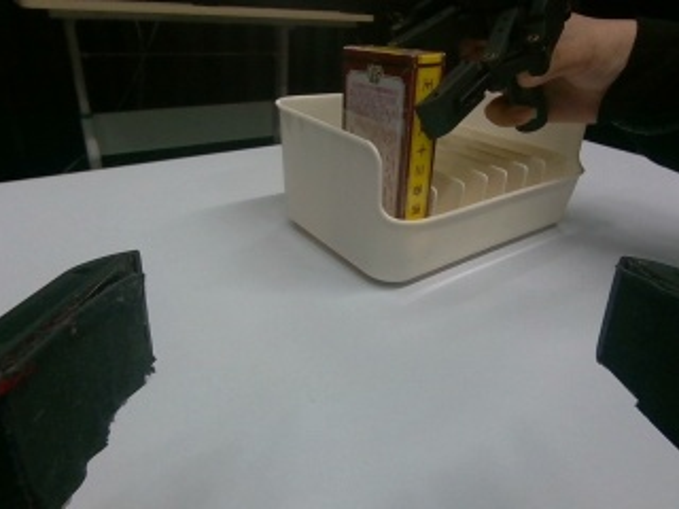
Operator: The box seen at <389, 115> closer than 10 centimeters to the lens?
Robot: no
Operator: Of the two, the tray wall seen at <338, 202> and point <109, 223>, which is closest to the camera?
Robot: tray wall seen at <338, 202>
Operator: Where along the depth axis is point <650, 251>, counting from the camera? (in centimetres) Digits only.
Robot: 36.3
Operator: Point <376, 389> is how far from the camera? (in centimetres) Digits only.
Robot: 21.3
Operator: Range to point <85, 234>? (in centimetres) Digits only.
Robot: 32.3
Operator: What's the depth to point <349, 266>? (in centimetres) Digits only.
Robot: 31.1
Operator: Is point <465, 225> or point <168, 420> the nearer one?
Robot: point <168, 420>
